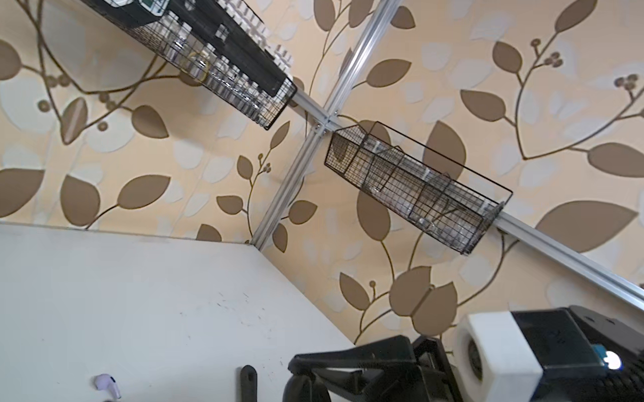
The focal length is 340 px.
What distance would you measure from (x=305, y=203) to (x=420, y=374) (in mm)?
812

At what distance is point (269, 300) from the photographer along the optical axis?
0.739 metres

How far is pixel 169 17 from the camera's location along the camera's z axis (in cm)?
40.3

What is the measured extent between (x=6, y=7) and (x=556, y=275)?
0.987m

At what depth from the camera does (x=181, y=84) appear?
619 mm

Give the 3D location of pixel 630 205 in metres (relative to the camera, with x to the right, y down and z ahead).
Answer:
(0.555, 0.013, 0.697)

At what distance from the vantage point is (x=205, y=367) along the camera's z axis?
448mm

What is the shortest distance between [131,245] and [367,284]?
57.6 cm

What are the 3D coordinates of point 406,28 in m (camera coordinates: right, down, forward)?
(0.213, -0.421, 0.961)

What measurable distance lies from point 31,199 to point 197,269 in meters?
0.313

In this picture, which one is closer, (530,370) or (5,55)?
(530,370)

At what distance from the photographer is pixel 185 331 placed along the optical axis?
1.603 feet

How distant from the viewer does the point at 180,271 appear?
2.050ft

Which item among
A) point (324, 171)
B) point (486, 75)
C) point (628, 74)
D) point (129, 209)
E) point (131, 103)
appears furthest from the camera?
point (324, 171)

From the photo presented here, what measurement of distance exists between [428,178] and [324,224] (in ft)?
0.990

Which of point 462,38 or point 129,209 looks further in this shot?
point 462,38

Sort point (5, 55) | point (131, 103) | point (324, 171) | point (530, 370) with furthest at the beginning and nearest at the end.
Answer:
1. point (324, 171)
2. point (131, 103)
3. point (5, 55)
4. point (530, 370)

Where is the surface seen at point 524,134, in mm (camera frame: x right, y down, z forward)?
(421, -128, 793)

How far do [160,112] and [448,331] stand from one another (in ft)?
2.474

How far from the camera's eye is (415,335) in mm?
815

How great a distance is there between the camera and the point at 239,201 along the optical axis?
2.962 ft

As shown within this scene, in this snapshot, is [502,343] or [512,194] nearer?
[502,343]

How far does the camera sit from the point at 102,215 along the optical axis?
23.80 inches
